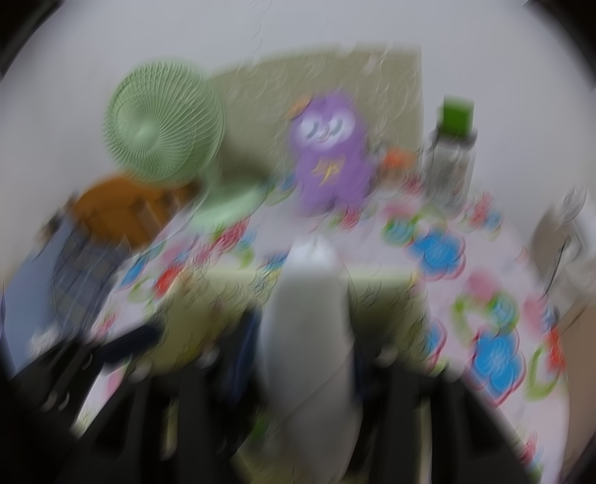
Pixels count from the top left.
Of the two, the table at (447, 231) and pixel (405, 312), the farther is the table at (447, 231).
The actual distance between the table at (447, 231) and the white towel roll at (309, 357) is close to 32.8cm.
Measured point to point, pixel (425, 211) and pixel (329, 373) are 36.1cm apart.
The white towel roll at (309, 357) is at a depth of 7.3cm.
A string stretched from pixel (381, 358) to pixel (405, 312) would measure 8.1cm.
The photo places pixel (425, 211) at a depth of 34.1cm.
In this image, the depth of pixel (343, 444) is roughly 6.4cm.
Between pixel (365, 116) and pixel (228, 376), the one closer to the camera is pixel (228, 376).
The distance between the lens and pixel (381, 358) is 7.3cm.
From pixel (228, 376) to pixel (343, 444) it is 5.2cm.
